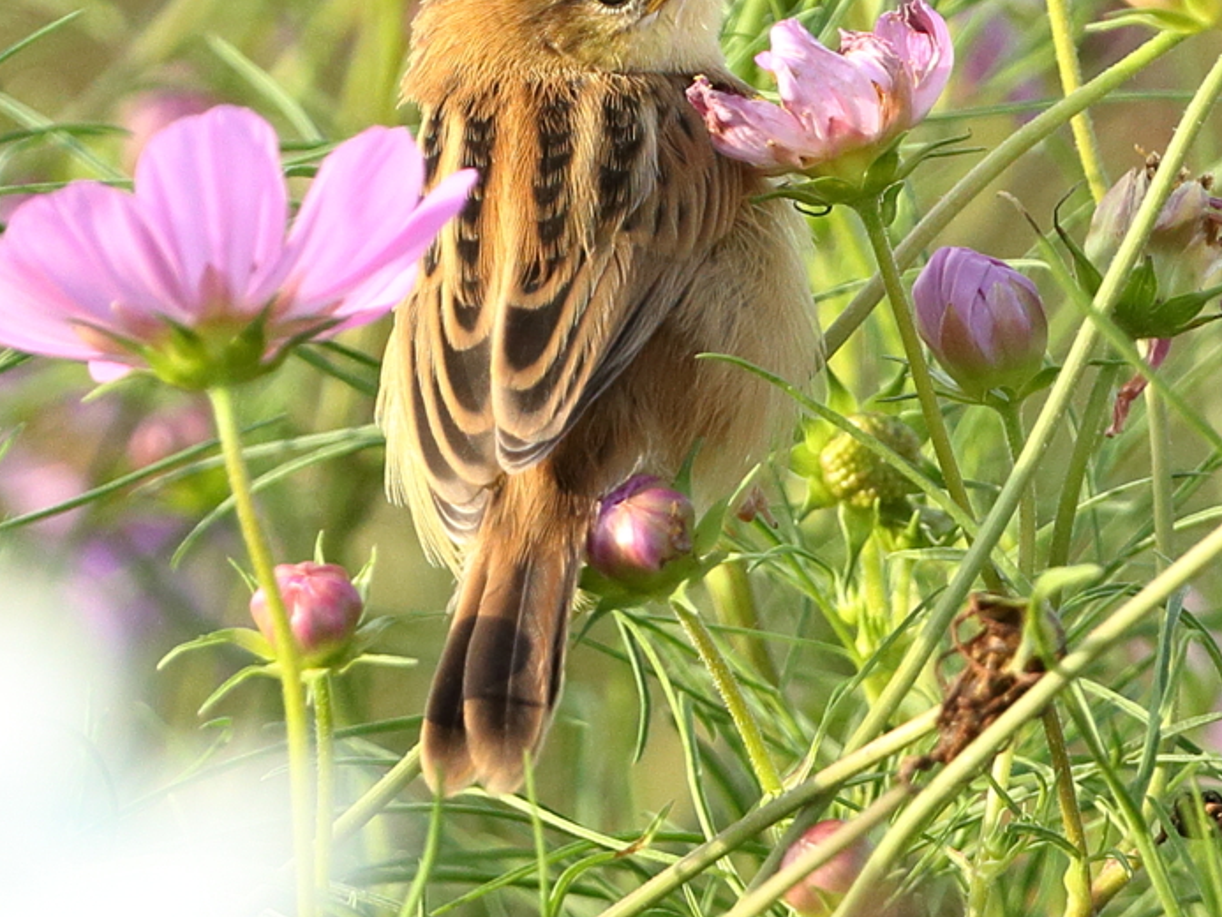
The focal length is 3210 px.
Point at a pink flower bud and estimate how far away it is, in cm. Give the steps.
Pixel: (981, 320)
Edge pixels: (933, 256), (1027, 380)
Size in the image = sqrt((1027 - 933)^2 + (380 - 256)^2) = 156 px
Real size ≈ 1.6 cm
Distance from the camera = focal length * real size / size in the image = 3210 * 1.6 / 156 = 32.9 cm
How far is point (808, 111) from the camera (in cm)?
31.9
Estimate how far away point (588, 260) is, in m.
0.414
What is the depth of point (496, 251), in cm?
42.0
